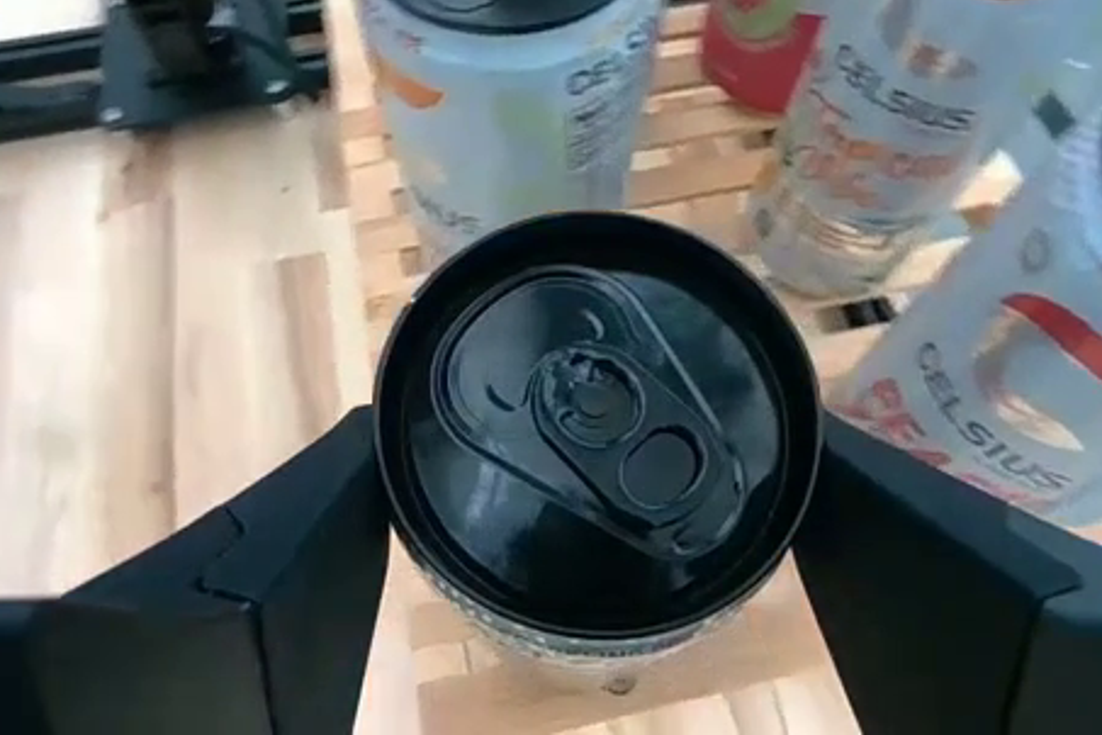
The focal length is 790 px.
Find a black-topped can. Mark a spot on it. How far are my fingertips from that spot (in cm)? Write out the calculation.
Where the fingertips would meet: pixel (595, 435), depth ≈ 10.9 cm
Black-topped can: pixel (597, 431), depth ≈ 9.2 cm
Ahead = object depth − fingertip depth = 9.2 − 10.9 = -1.7 cm
Right of the fingertips ≈ -0.1 cm
Down from the fingertips ≈ -0.3 cm
Straight-line distance = √(ahead² + right² + down²) = √((-1.7)² + (-0.1)² + (-0.3)²) = 1.7 cm
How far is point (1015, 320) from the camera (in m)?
0.13
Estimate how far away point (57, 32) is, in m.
0.54
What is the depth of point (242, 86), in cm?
51.3
